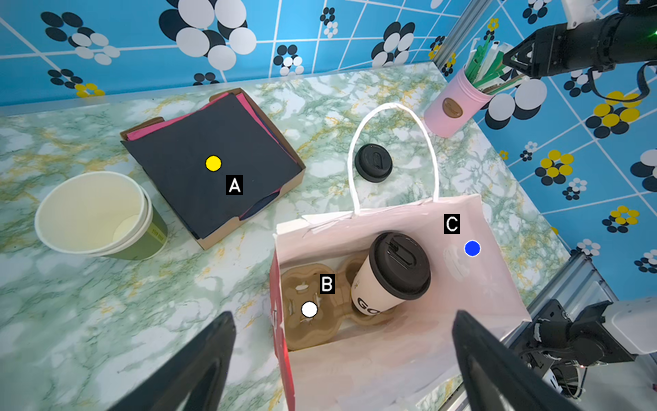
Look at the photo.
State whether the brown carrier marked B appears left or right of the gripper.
left

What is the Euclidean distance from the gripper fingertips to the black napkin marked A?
0.344 meters

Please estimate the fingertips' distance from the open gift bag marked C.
0.239 meters

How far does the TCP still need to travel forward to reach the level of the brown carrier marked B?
0.165 meters

